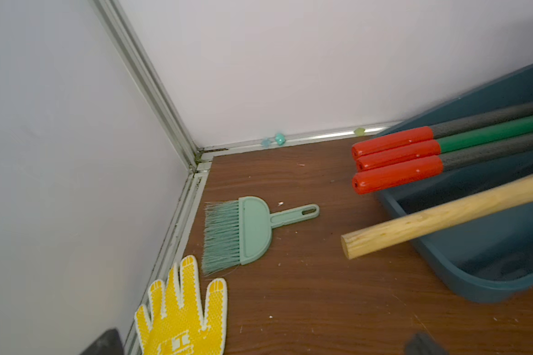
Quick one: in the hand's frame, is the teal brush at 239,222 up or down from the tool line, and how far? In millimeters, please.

down 219 mm

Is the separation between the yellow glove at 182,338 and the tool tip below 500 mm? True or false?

true

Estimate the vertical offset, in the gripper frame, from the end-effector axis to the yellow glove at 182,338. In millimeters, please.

down 285 mm

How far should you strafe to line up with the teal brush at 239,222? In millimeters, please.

left 33 mm

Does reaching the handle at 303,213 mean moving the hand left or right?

right

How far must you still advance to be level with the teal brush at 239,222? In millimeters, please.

345 mm

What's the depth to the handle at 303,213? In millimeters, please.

491 mm

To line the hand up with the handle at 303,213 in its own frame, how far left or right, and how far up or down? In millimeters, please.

right 70 mm, down 199 mm

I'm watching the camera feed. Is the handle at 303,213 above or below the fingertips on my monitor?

above

